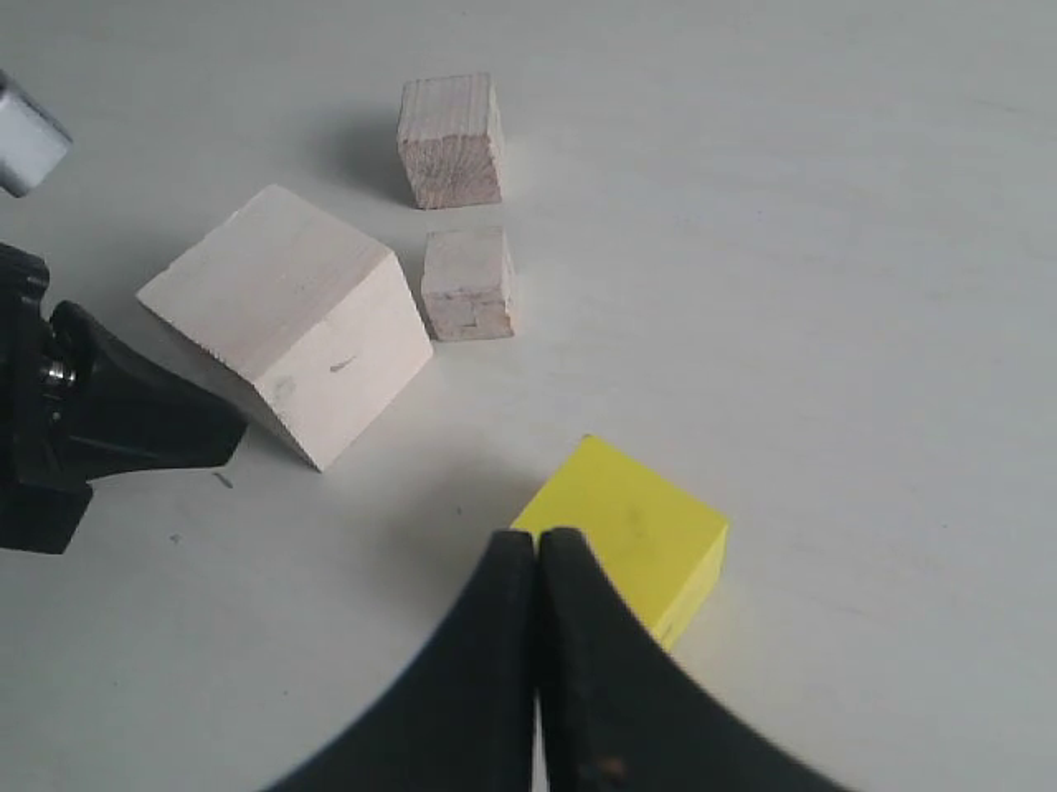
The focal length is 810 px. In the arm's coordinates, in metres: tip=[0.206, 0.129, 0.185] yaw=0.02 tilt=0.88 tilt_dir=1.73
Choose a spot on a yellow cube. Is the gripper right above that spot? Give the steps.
Yellow cube: at (658, 543)
Going straight down, the gripper lands at: (604, 733)
Gap right in the image ≈ 0.023 m
Gap up in the image ≈ 0.053 m
Image right, in the arm's axes = (cos(yaw), sin(yaw)) = (cos(0.02), sin(0.02)) = (1.000, 0.020)
Image up, in the arm's axes = (-sin(yaw), cos(yaw)) = (-0.020, 1.000)
Move = gap right × image right + gap up × image up = 0.023 × (1.000, 0.020) + 0.053 × (-0.020, 1.000) = (0.022, 0.053) m
Target = tip + move = (0.206, 0.129) + (0.022, 0.053) = (0.228, 0.182) m
Distance to move = √(0.022² + 0.053²) = 0.057 m
Lined up (within 0.02 m)? 0.057 ≥ 0.02, so no
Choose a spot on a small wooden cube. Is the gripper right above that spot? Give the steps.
Small wooden cube: at (450, 139)
Going straight down, the gripper lands at: (604, 733)
Gap right in the image ≈ -0.067 m
Gap up in the image ≈ 0.276 m
Image right, in the arm's axes = (cos(yaw), sin(yaw)) = (cos(0.02), sin(0.02)) = (1.000, 0.020)
Image up, in the arm's axes = (-sin(yaw), cos(yaw)) = (-0.020, 1.000)
Move = gap right × image right + gap up × image up = -0.067 × (1.000, 0.020) + 0.276 × (-0.020, 1.000) = (-0.073, 0.275) m
Target = tip + move = (0.206, 0.129) + (-0.073, 0.275) = (0.133, 0.404) m
Distance to move = √((-0.073)² + 0.275²) = 0.285 m
Lined up (within 0.02 m)? 0.285 ≥ 0.02, so no
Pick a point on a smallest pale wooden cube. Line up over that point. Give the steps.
Smallest pale wooden cube: at (468, 281)
Going straight down, the gripper lands at: (604, 733)
Gap right in the image ≈ -0.055 m
Gap up in the image ≈ 0.190 m
Image right, in the arm's axes = (cos(yaw), sin(yaw)) = (cos(0.02), sin(0.02)) = (1.000, 0.020)
Image up, in the arm's axes = (-sin(yaw), cos(yaw)) = (-0.020, 1.000)
Move = gap right × image right + gap up × image up = -0.055 × (1.000, 0.020) + 0.190 × (-0.020, 1.000) = (-0.059, 0.189) m
Target = tip + move = (0.206, 0.129) + (-0.059, 0.189) = (0.147, 0.318) m
Distance to move = √((-0.059)² + 0.189²) = 0.198 m
Lined up already (within 0.02 m)? 0.198 ≥ 0.02, so no
